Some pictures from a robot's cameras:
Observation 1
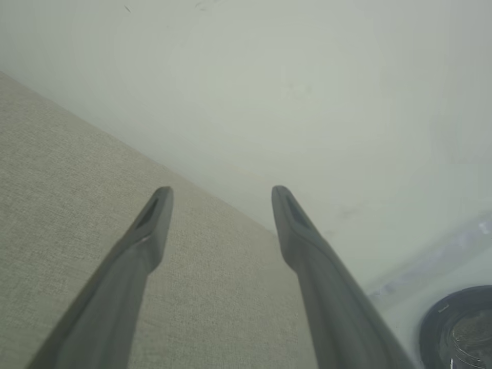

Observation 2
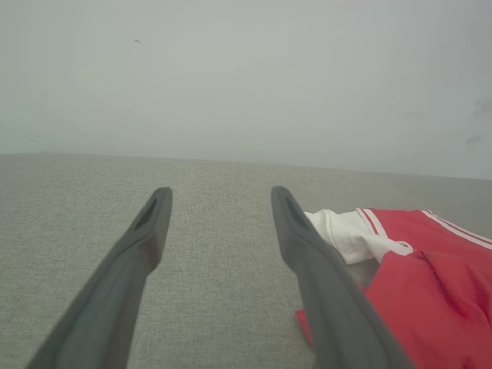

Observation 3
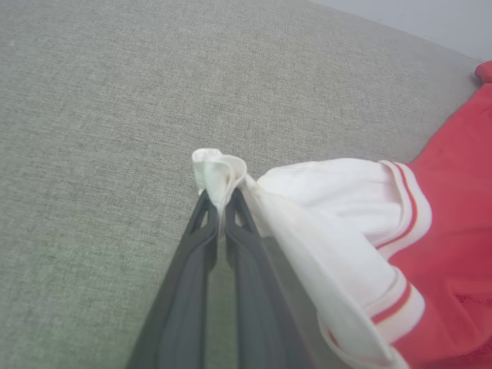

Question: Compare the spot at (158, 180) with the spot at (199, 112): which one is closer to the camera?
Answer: spot at (158, 180)

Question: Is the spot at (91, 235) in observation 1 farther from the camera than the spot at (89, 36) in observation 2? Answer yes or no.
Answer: No

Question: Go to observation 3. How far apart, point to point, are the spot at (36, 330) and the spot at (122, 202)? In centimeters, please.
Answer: 6.3

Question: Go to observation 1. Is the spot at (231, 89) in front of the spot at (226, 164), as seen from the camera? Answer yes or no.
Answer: Yes

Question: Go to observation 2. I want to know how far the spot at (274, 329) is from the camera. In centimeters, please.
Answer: 19.7

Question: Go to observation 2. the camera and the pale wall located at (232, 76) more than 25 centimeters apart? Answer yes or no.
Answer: Yes

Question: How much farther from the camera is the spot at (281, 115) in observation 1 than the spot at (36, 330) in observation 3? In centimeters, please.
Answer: 54.8

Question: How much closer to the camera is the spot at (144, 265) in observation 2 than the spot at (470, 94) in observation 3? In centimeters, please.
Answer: 18.7

